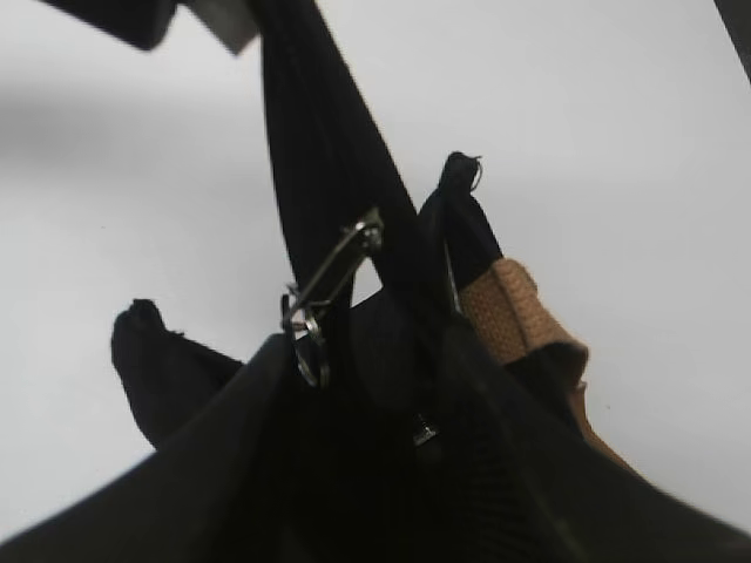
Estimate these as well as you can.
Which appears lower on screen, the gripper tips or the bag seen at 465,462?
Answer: The bag seen at 465,462 is lower in the image.
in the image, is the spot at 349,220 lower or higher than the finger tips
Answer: The spot at 349,220 is higher in the image.
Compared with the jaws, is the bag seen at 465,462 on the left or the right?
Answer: I'd say right.
